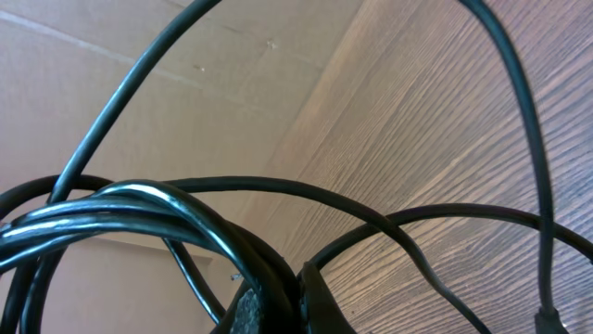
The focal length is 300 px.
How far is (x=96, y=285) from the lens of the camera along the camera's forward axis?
918 mm

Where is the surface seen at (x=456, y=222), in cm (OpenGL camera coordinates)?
(14.2, -4.9, -26.1)

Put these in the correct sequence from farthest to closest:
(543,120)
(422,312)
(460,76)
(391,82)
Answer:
(391,82)
(460,76)
(422,312)
(543,120)

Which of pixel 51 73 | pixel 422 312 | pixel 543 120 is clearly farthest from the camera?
pixel 51 73

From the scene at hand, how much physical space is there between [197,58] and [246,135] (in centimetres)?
20.6

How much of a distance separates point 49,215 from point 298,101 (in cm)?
60.0

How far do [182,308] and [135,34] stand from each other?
84.2 centimetres

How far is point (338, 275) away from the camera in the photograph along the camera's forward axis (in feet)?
1.291

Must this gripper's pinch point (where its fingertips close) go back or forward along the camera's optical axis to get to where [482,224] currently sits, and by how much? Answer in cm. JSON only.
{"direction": "forward", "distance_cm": 14.5}

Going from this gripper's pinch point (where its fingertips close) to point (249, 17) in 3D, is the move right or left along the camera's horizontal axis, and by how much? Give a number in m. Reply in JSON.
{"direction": "left", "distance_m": 0.079}

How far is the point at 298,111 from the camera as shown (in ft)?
2.205

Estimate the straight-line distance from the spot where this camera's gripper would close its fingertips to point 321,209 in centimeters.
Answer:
38.5

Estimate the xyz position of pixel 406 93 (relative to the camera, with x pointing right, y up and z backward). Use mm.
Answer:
(135, 87, -361)

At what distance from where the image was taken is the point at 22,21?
50.2cm

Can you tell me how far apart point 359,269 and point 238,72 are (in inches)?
17.22

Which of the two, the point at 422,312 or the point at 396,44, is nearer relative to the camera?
the point at 422,312

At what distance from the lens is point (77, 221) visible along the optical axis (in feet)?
0.270

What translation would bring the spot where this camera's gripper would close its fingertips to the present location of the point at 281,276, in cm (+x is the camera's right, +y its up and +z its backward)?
(-0.3, 0.5, 1.5)

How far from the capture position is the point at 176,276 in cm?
103.4

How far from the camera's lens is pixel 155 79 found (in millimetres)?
598

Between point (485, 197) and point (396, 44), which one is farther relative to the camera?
point (396, 44)

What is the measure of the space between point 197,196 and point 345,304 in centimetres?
58.6

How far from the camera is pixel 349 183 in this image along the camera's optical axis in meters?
0.423

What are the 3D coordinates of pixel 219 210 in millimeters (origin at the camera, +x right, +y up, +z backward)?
(-223, -133, -897)

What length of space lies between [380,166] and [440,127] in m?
0.089

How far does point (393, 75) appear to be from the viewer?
1.287 feet

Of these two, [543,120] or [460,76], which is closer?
[543,120]
